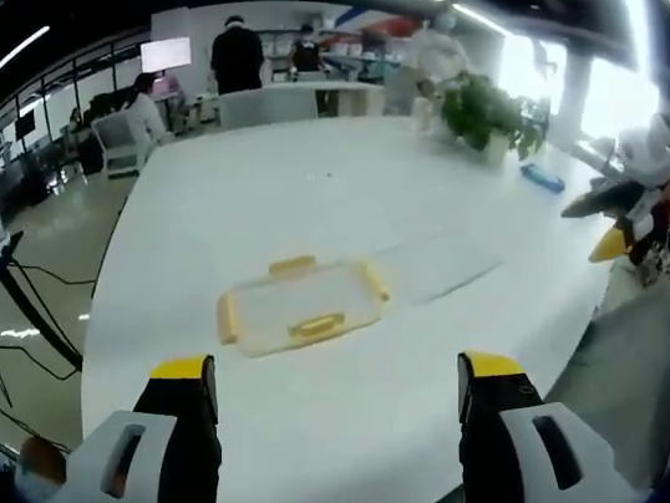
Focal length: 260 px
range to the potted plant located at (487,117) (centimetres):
64
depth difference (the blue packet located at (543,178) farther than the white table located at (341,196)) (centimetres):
14
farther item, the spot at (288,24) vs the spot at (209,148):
spot at (288,24)
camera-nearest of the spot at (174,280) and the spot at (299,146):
spot at (174,280)
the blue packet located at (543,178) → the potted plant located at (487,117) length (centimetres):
29
